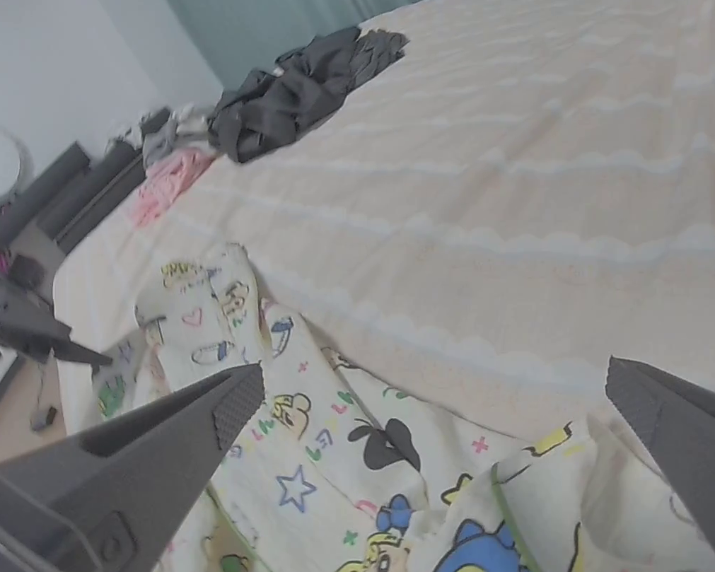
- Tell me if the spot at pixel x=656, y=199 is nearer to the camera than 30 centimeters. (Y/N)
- Y
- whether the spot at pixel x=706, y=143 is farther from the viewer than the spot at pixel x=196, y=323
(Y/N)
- N
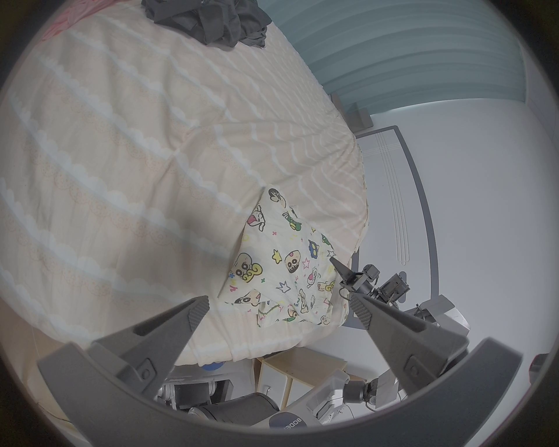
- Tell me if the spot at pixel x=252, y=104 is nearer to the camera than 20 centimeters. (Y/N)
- N
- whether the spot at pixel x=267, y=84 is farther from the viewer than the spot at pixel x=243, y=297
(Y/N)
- Y
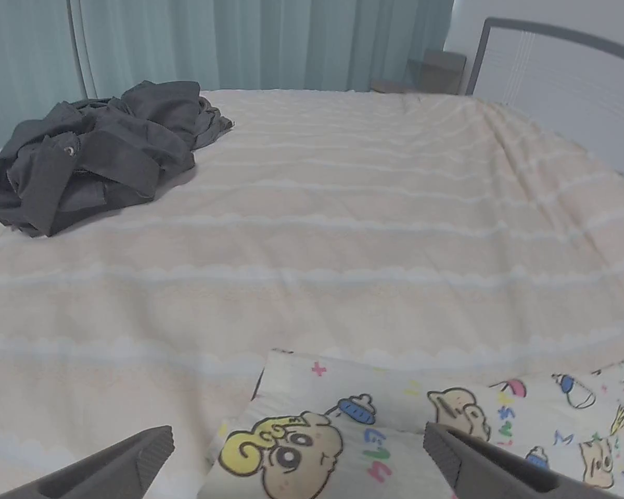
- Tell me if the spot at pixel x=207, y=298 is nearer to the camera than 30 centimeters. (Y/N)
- Y
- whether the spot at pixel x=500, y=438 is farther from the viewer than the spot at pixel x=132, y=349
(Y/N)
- N
